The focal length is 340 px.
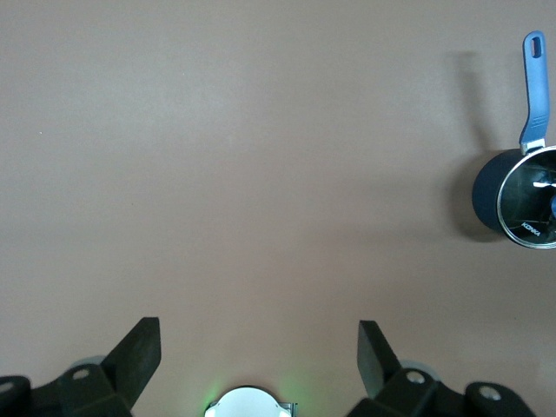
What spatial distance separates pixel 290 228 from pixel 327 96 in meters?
0.25

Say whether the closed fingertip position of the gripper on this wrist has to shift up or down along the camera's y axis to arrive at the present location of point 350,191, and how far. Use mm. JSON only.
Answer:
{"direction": "up", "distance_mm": 101}

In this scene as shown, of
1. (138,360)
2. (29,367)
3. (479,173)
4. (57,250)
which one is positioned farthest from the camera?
(29,367)

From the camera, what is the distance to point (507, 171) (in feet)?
1.76

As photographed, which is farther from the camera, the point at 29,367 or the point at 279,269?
the point at 29,367

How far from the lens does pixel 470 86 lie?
0.59m

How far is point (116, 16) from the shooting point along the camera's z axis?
569 millimetres

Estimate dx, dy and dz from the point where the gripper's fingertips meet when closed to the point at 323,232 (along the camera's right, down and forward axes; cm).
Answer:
(9.3, -2.4, 48.4)

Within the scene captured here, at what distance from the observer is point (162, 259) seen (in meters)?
0.66

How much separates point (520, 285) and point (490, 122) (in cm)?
33.2

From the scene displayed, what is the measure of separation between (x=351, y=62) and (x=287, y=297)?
0.46 m

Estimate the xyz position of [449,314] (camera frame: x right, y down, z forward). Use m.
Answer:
(0.345, 0.210, 0.684)

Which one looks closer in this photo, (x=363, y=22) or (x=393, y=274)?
(x=363, y=22)

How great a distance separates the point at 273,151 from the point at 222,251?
21.6 cm

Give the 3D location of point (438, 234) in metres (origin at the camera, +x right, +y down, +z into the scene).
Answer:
(0.304, 0.042, 0.648)

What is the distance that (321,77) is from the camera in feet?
1.93

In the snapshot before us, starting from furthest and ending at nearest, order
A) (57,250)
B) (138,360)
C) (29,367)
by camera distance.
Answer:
(29,367), (57,250), (138,360)

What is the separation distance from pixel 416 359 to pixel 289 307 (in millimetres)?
294

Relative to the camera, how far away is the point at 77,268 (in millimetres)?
669

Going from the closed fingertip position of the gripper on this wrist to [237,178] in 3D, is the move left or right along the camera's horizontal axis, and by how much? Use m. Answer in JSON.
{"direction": "left", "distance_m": 0.070}

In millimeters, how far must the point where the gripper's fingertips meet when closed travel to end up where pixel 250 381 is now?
636

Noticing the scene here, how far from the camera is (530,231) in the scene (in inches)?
23.74

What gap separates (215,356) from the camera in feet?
2.33

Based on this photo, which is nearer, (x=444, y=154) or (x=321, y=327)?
(x=444, y=154)

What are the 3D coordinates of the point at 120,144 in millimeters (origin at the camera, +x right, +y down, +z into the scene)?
(-295, -124, 616)

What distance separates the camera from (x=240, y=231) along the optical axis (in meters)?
0.65

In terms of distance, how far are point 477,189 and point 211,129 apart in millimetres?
495
